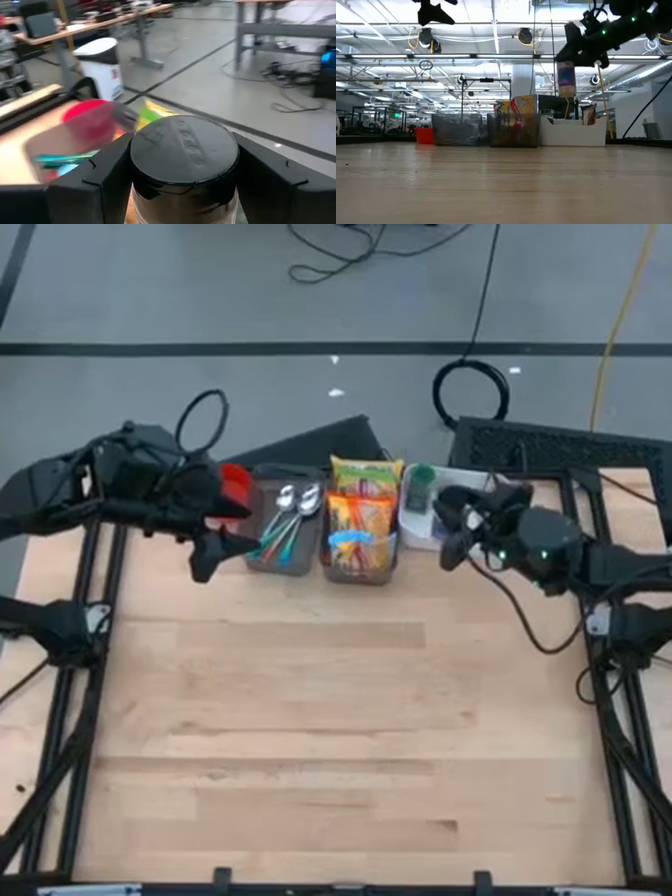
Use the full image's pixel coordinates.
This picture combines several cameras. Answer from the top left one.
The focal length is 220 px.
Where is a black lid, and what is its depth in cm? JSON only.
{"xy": [184, 152], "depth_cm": 8.6}
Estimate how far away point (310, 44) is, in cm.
230.5
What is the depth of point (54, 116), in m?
0.612
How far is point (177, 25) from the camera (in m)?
4.963
